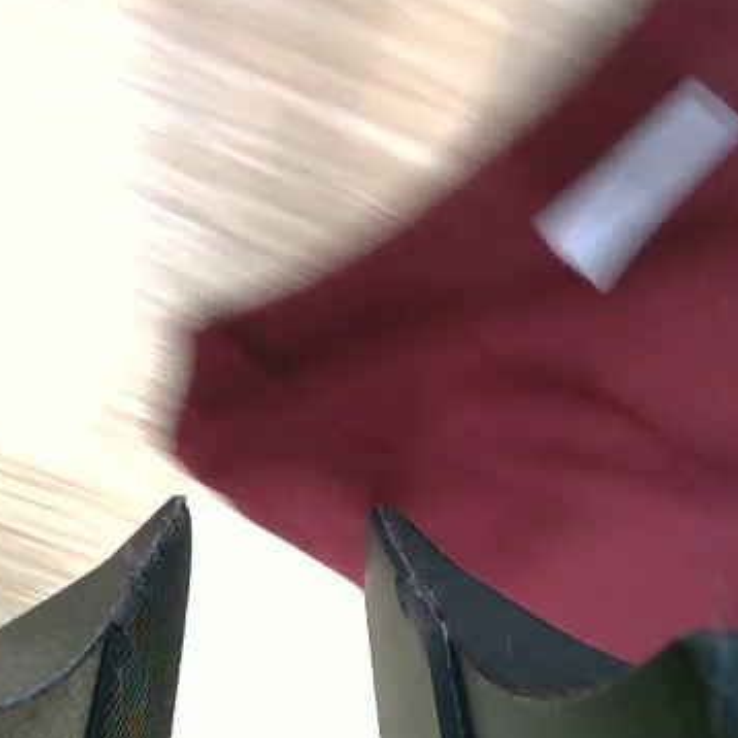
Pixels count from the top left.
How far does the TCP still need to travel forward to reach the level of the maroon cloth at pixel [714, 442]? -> Around 0.9 inches
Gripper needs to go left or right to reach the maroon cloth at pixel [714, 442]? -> Right
